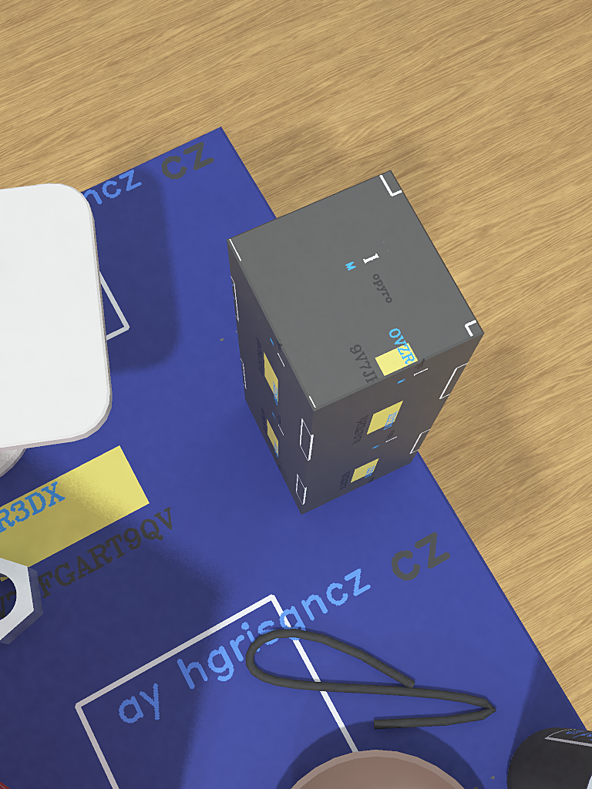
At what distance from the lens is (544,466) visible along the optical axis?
4.877 feet

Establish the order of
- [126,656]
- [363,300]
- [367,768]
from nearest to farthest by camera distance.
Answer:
1. [363,300]
2. [367,768]
3. [126,656]

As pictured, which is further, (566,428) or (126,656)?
(566,428)

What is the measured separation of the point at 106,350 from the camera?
40.2 cm

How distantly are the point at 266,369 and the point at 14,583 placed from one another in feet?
0.611

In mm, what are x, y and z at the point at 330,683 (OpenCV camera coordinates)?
(17, 145, 485)

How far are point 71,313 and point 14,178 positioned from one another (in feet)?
4.316

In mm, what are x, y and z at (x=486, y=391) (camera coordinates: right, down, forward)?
(300, -4, 1521)

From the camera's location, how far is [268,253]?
1.121 feet

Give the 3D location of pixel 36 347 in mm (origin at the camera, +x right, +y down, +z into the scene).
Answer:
(-106, -19, 397)

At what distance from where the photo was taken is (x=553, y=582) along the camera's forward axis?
1.434 m

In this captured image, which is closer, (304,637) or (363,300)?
(363,300)

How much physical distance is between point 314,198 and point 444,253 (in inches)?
9.26

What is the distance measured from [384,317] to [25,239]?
169 millimetres

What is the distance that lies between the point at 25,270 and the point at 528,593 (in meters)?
1.171

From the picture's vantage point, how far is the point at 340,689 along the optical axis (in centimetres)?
48.3

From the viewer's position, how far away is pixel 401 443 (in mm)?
455

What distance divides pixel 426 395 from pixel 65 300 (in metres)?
0.154

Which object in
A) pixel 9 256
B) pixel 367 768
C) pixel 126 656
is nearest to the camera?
pixel 9 256

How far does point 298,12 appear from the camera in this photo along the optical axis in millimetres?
1726

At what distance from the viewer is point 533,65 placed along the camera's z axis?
1701mm

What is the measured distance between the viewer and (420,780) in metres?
0.460
